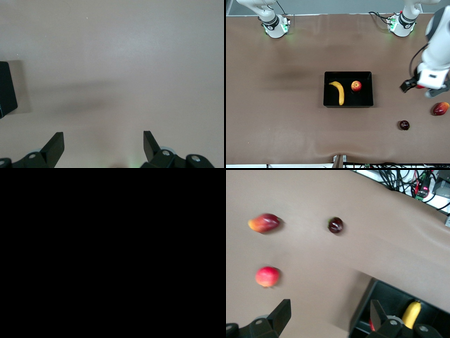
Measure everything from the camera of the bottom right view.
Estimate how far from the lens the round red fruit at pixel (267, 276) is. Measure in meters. Roughly 0.509 m from the viewpoint.
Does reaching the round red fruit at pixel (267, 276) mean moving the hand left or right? Going by the photo, left.
